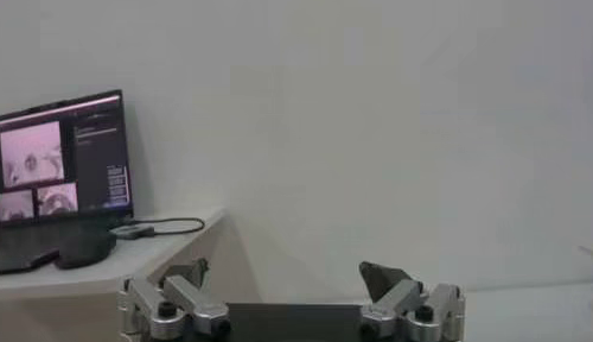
> depth of point (450, 97)
(Unit: m)
0.675 metres
> How far does the camera sit from point (386, 77) in m?
0.689 metres
> Tell me the distance from the viewpoint to the laptop at (56, 170). (Unit: m)
0.773 metres
> The laptop at (56, 170) is how far from point (450, 97) in m?
0.772 metres
> distance from point (97, 144) to point (139, 151) in m?
0.081 metres
> Out of point (548, 285) and point (139, 151), which one is the farther away?
Point (139, 151)
